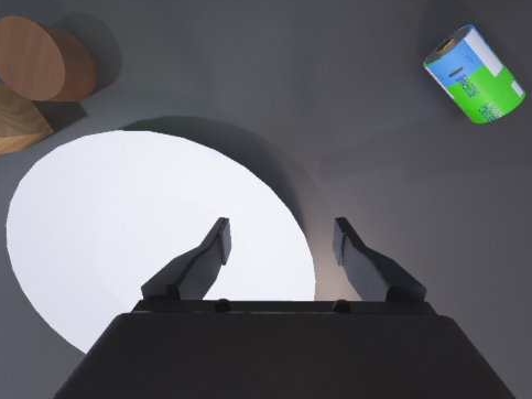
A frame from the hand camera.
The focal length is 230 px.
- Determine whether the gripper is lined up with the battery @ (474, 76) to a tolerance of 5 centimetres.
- no
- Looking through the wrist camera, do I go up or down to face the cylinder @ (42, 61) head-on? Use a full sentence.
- To aim directly at the cylinder @ (42, 61), the end effector must shift, in its own camera frame, up.
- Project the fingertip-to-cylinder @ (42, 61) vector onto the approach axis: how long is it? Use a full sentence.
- Measured along the approach axis, the fingertips are short of the cylinder @ (42, 61) by 4.2 centimetres.
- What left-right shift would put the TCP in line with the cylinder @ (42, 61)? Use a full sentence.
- The left/right gap between the gripper fingers and the cylinder @ (42, 61) measures 13.9 centimetres to the left.
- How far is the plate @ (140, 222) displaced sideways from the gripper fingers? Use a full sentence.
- The left-right offset of the plate @ (140, 222) with respect to the end effector is 11.6 centimetres to the left.
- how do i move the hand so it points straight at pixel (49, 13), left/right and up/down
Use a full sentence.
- You point straight at pixel (49, 13) after moving 14.8 centimetres to the left and 11.7 centimetres up.
